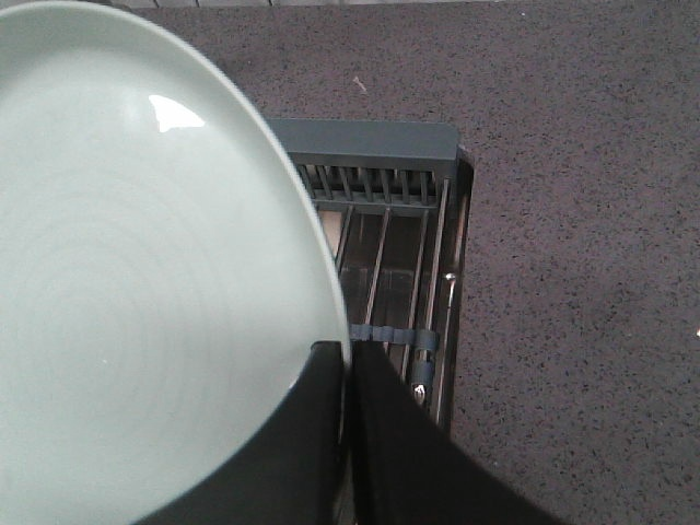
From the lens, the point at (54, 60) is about 6.0 inches away.
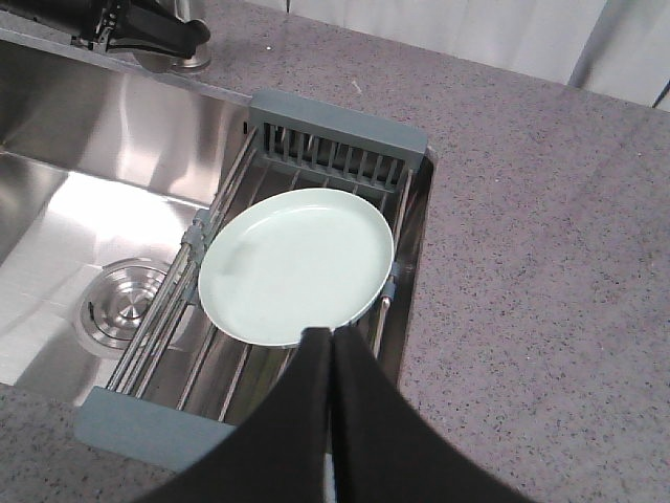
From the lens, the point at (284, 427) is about 3.0 inches away.
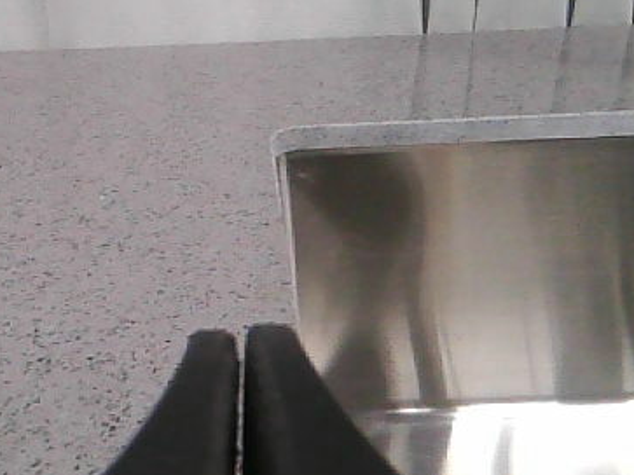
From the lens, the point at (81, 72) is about 22.9 inches away.
